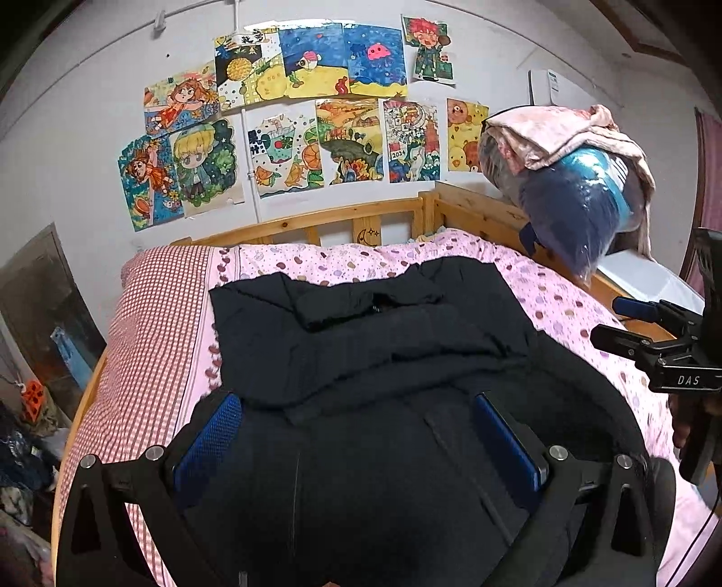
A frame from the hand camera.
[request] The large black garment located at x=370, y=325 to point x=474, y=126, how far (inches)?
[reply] 48.9 in
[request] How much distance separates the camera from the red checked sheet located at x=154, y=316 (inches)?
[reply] 15.2 in
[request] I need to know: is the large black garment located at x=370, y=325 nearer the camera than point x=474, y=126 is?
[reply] yes
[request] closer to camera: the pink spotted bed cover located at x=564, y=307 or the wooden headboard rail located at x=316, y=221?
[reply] the pink spotted bed cover
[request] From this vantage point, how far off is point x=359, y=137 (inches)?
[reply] 36.8 in
